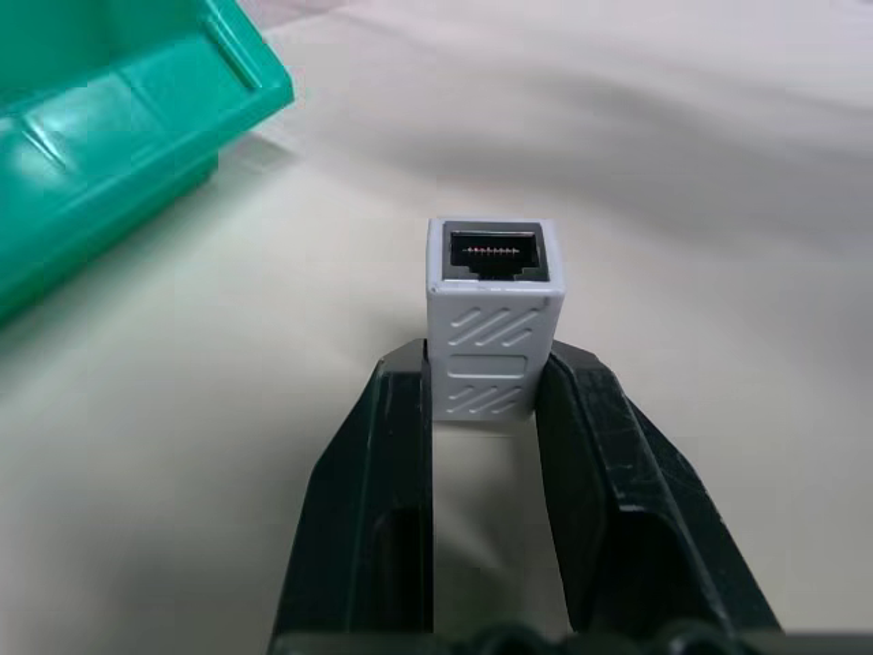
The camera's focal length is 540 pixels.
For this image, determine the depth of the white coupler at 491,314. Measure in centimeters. Depth: 8.2 cm.
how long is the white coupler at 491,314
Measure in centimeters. That's around 3.6 cm.
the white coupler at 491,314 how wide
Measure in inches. Probably around 0.8 in.
